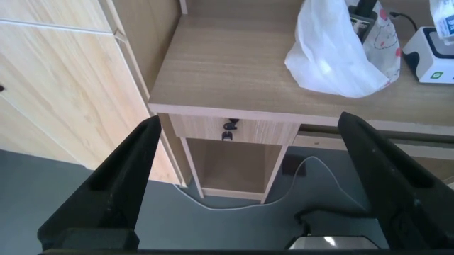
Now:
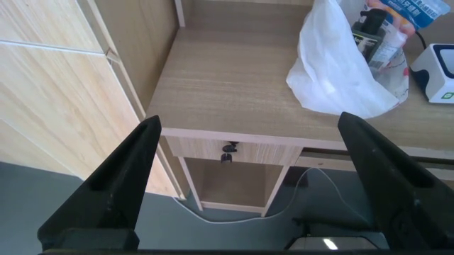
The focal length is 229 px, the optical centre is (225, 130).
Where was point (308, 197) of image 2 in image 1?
[306, 184]
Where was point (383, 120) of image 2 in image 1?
[375, 98]
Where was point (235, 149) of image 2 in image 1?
[236, 127]
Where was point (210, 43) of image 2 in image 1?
[211, 29]
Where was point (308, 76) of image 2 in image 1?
[305, 57]
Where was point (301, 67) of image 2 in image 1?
[298, 49]
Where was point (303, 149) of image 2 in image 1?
[301, 126]
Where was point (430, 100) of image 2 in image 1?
[420, 80]
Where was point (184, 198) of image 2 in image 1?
[185, 186]
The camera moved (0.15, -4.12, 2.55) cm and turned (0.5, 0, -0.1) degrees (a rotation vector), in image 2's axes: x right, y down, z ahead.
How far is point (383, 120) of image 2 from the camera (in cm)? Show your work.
Same point in image 1: (375, 98)
Lens distortion: small
Without the rotation = (375, 98) rotated by (-0.5, 0, 0.1) degrees = (375, 100)
Disparity in y = 100 - 120 = -20 px
Pixels from centre = 100 - 130 = -30 px
Depth = (focal length · move down - pixels from centre · move ahead) / disparity = (229 · (-4.12) - (-30) · 2.55) / (-20) = (-943.48 - (-76.5)) / (-20) = -866.98 / (-20) = 43.3 cm
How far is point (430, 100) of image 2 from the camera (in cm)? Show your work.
Same point in image 1: (420, 80)
Lens distortion: small
Without the rotation = (420, 80) rotated by (-0.5, 0, 0.1) degrees = (420, 82)
Disparity in y = 82 - 100 = -18 px
Pixels from centre = 82 - 130 = -48 px
Depth = (focal length · move down - pixels from centre · move ahead) / disparity = (229 · (-4.12) - (-48) · 2.55) / (-18) = (-943.48 - (-122.4)) / (-18) = -821.08 / (-18) = 45.6 cm
